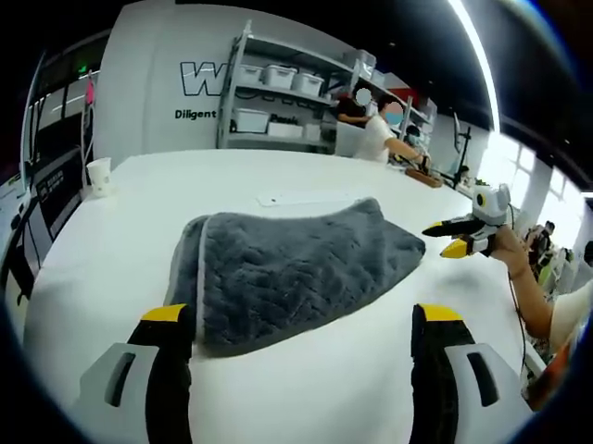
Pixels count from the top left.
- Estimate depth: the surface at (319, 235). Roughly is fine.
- ~26 centimetres
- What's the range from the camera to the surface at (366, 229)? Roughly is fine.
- ~29 centimetres
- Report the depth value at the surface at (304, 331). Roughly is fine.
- ~17 centimetres
